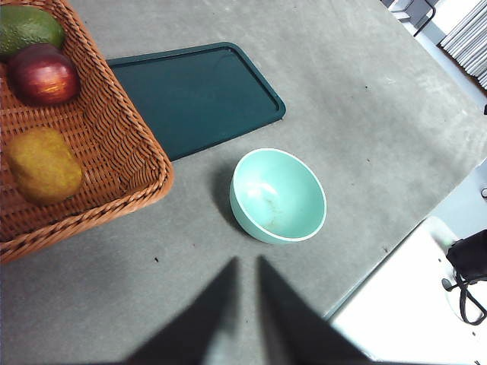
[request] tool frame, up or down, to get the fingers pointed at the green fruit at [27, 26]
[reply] Up
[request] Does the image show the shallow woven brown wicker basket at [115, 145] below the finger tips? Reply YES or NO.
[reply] NO
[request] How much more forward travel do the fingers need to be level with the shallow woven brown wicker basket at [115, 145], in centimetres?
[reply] 25 centimetres
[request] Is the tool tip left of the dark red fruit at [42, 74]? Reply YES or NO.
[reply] NO
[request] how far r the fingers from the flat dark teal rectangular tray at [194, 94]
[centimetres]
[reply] 40 centimetres
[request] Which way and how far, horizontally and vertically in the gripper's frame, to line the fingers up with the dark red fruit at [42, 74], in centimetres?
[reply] 20 centimetres left and 5 centimetres up
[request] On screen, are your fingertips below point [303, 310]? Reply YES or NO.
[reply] NO
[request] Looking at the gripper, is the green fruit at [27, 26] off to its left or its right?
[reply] Left
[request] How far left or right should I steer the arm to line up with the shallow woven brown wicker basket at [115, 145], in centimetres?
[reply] 14 centimetres left
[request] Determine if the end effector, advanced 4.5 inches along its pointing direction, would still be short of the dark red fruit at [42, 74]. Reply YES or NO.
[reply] YES
